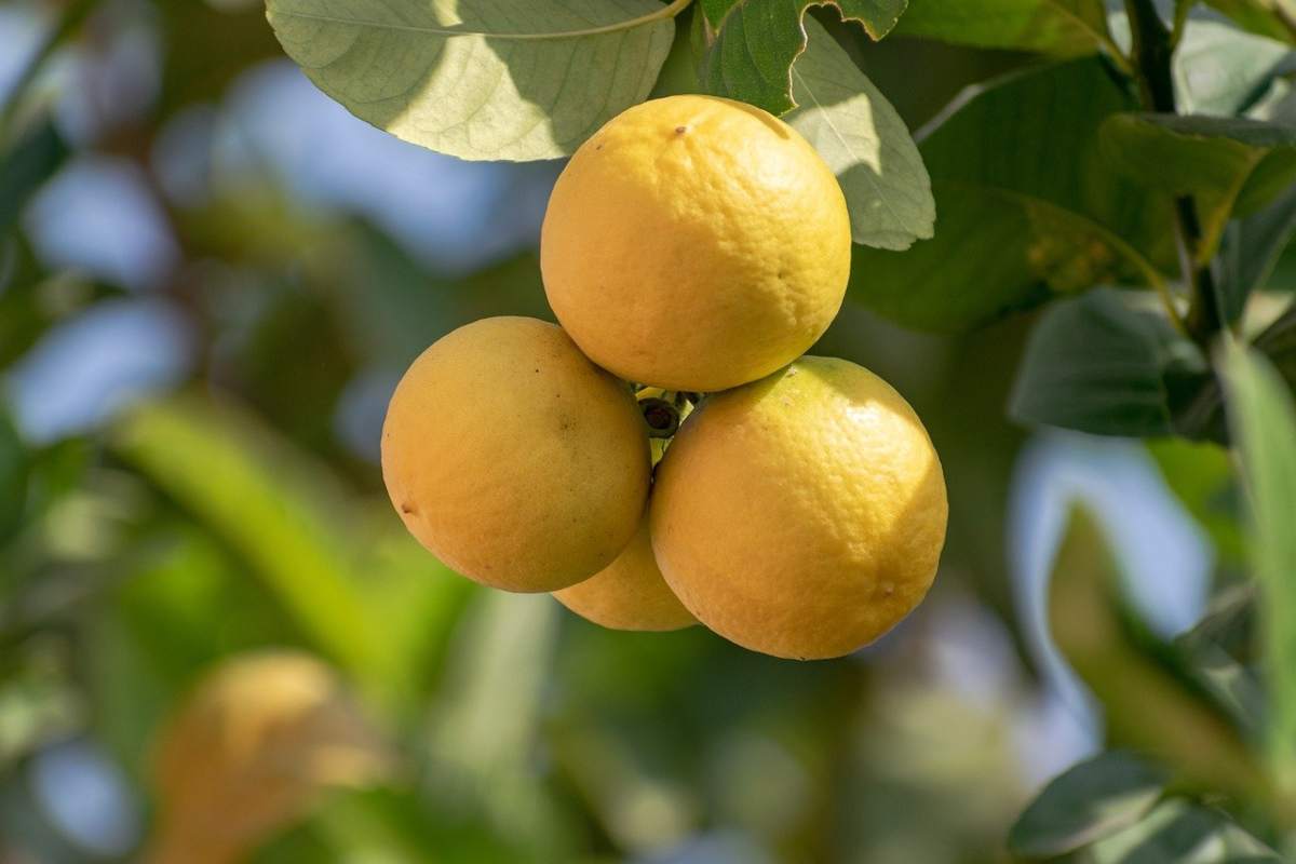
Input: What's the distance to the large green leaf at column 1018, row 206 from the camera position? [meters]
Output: 0.627 meters.
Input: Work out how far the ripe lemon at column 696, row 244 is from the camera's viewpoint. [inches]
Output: 19.1 inches.
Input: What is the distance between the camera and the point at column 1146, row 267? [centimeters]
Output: 63.2 centimeters.
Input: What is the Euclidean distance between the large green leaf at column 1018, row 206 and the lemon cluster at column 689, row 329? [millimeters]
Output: 171 millimeters.
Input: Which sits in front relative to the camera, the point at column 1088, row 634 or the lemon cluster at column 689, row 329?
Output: The lemon cluster at column 689, row 329.
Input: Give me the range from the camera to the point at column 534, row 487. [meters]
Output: 0.500 meters.
